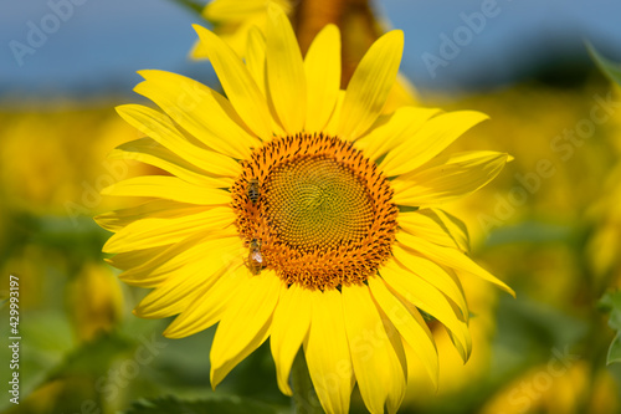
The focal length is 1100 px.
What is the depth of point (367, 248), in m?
0.447
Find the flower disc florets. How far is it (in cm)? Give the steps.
Location: (316, 210)
Endpoints: (245, 161), (385, 259)
Size in the image = √((385 - 245)² + (259 - 161)²) = 171 px
True size ≈ 7.0 cm
Distance from the camera = focal length · true size / size in the image = 1100 · 7.0 / 171 = 45.0 cm
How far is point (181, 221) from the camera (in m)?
0.427
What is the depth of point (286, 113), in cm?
44.2
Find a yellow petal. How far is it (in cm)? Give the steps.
Location: (168, 229)
Endpoints: (103, 246), (235, 214)
Size in the image = √((235 - 103)² + (246 - 214)²) = 136 px
True size ≈ 5.2 cm
Distance from the camera = focal length · true size / size in the image = 1100 · 5.2 / 136 = 42.1 cm
